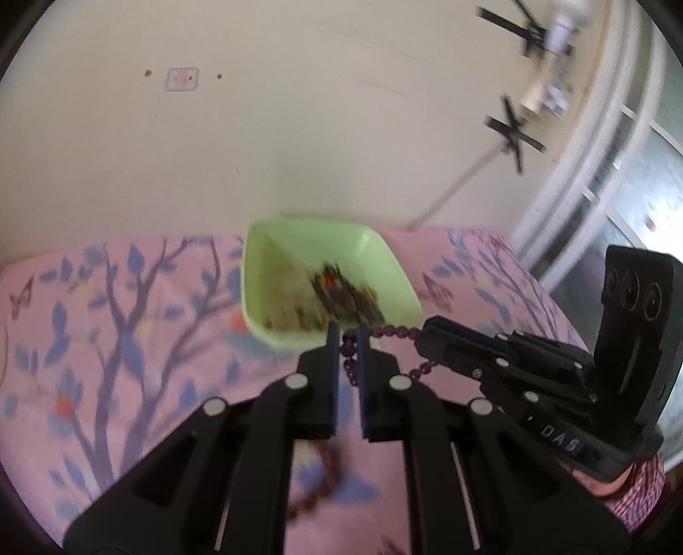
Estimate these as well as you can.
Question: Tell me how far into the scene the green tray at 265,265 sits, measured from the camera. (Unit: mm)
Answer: 311 mm

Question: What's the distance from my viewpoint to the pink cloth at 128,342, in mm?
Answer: 188 mm

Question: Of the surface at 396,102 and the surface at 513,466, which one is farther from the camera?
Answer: The surface at 396,102

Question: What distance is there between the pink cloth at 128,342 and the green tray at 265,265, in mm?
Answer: 187 mm

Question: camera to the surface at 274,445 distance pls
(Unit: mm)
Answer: 53 mm

